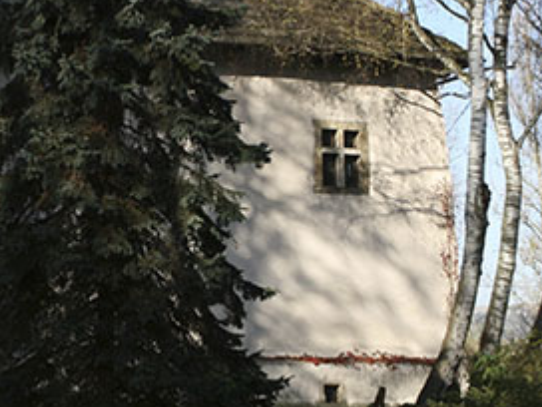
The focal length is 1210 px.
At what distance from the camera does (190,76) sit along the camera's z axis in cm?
1276

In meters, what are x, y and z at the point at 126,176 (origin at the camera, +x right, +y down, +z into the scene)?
(-1.47, -0.27, 12.30)

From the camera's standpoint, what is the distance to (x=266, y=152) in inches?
521

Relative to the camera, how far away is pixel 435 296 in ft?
69.0

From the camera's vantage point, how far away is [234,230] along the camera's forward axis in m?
19.9

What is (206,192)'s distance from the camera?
40.7ft

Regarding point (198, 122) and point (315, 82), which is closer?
point (198, 122)

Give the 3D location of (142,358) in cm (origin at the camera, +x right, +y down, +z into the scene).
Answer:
(-121, 146, 1143)

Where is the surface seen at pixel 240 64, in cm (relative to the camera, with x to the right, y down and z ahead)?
(-51, -231, 2014)

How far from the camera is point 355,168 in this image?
2097 centimetres

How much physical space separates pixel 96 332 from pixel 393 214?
10.1 meters

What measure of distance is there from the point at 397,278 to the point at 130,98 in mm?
9385

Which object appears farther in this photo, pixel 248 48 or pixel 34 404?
pixel 248 48

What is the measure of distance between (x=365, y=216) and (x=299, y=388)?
3131mm

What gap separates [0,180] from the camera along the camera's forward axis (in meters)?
12.6

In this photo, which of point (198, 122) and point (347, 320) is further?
point (347, 320)

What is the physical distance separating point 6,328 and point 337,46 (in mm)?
8772

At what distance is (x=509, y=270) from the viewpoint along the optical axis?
1762 centimetres

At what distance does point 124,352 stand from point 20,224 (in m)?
1.97

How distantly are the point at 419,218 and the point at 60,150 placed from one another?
1025 centimetres

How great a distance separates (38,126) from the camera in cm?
1239
